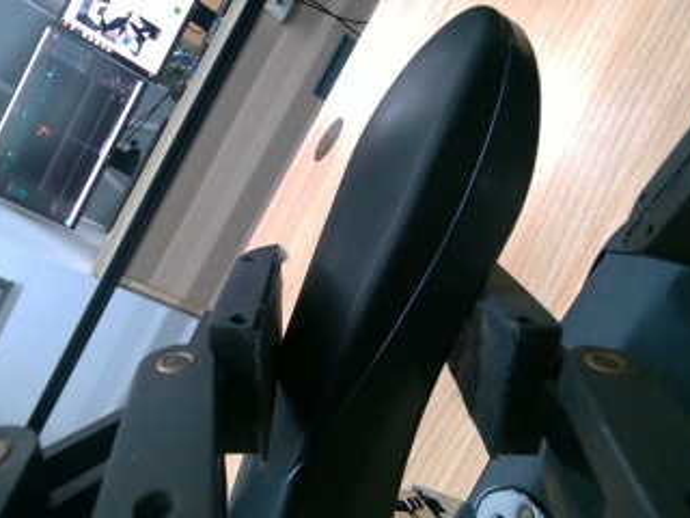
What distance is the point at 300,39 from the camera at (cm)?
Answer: Around 143.6 centimeters.
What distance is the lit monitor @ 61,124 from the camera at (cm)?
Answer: Around 160.2 centimeters.
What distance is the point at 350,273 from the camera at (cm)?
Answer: Around 7.5 centimeters.
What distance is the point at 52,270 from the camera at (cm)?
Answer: Around 128.8 centimeters.
